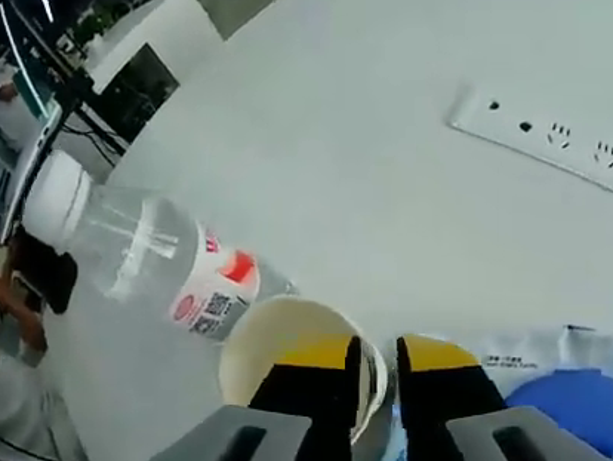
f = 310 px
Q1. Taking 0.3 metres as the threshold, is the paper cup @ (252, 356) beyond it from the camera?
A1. no

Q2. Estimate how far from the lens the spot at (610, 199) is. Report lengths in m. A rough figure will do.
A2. The camera is 0.15 metres from the spot at (610, 199).

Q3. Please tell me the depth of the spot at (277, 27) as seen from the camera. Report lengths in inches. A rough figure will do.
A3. Looks like 17 inches.

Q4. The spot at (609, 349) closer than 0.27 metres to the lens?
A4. yes

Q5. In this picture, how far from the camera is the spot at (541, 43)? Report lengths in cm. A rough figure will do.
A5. The depth is 23 centimetres.

